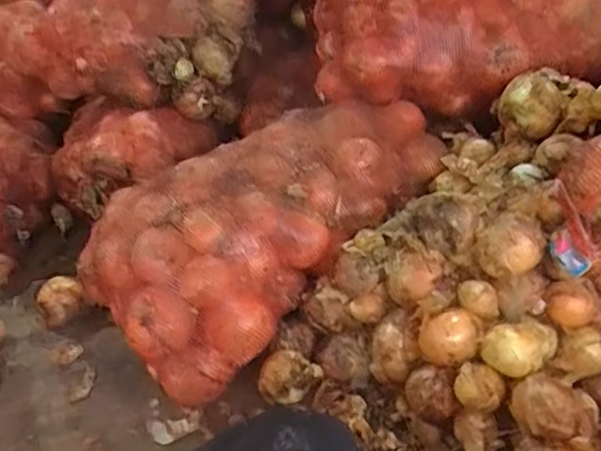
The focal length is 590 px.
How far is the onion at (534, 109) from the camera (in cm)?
96.3
